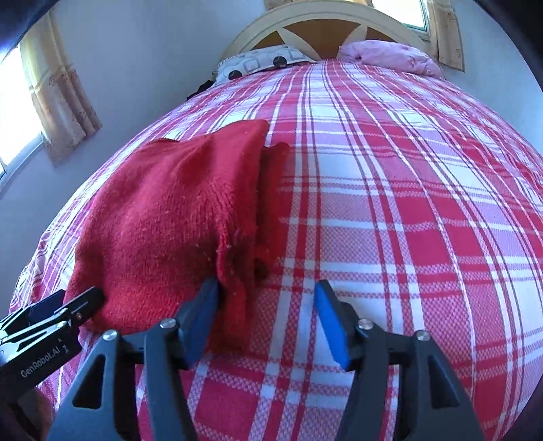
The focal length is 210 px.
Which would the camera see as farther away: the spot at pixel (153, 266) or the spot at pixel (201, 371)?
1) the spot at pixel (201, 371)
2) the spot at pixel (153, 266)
2) the spot at pixel (153, 266)
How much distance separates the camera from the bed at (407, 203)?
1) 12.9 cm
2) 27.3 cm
1) 12.9 cm
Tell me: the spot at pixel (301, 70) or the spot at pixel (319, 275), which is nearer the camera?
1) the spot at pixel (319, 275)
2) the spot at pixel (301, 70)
1) the spot at pixel (319, 275)
